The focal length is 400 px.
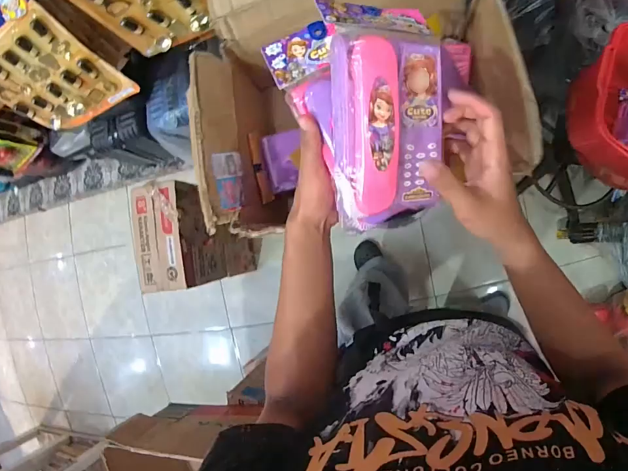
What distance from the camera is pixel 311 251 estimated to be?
1.402 ft

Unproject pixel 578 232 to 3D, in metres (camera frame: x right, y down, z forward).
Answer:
(0.921, 0.006, 1.199)

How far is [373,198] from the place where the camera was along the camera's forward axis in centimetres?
34.8

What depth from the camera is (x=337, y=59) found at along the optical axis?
32.3cm

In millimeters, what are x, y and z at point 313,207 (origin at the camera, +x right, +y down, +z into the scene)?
(-1, -28, 414)

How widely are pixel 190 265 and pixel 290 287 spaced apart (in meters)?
0.670

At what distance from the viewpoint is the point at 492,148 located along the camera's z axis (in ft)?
1.069

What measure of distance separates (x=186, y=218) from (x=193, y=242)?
0.226 ft

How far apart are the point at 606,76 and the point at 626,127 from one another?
0.643 ft

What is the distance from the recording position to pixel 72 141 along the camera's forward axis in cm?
127.4

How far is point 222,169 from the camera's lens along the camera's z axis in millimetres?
577

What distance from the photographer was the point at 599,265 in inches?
49.55

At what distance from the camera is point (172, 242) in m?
1.002

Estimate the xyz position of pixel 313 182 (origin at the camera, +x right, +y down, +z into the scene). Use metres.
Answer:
(-0.001, -0.051, 0.394)

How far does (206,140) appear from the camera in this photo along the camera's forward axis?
56.3 centimetres
